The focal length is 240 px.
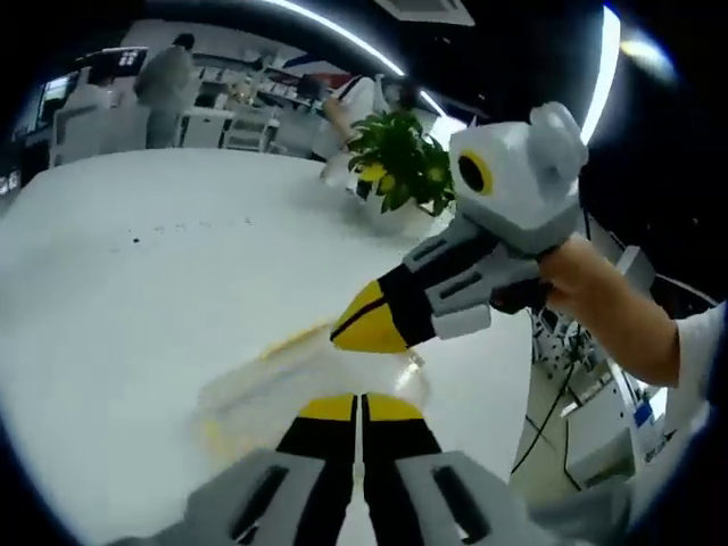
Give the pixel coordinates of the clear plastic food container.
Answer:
(298,385)

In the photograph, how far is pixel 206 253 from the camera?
29.3cm

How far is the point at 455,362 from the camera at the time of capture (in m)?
0.352

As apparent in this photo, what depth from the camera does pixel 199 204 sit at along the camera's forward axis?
376 millimetres

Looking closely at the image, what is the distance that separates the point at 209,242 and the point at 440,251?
326 mm

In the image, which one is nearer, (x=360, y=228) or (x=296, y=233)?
(x=296, y=233)

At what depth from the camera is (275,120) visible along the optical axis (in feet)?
7.670

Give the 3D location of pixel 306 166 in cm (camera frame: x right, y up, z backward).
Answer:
(-22.7, 48.9, -91.8)

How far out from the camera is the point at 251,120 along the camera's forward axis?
212.9 centimetres

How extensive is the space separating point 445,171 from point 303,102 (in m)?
4.931

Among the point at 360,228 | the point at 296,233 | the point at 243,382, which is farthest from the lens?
the point at 360,228

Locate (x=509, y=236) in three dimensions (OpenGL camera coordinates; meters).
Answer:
(0.079, 0.024, -0.108)

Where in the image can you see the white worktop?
(148,284)

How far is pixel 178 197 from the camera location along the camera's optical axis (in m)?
0.359

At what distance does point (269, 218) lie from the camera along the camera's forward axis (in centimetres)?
44.2

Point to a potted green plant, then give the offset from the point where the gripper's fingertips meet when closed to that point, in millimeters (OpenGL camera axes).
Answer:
[400, 159], offset (97, 331, -372)

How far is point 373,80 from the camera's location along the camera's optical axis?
1.015 m

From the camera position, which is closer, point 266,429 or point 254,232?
point 266,429

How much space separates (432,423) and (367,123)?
61.5cm

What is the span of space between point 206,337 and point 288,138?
2169mm
